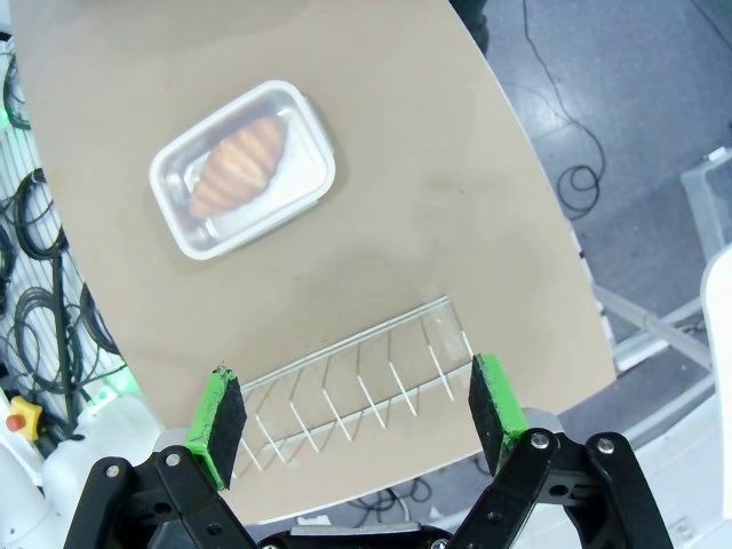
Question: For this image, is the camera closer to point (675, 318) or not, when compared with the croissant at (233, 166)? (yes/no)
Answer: No

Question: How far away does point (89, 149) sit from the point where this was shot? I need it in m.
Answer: 0.506 m

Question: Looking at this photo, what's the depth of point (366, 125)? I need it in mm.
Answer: 451 mm

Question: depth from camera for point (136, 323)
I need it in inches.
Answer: 20.1 in

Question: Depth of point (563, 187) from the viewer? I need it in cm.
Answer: 125.7 cm

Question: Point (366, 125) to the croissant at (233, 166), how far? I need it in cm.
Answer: 16.7 cm

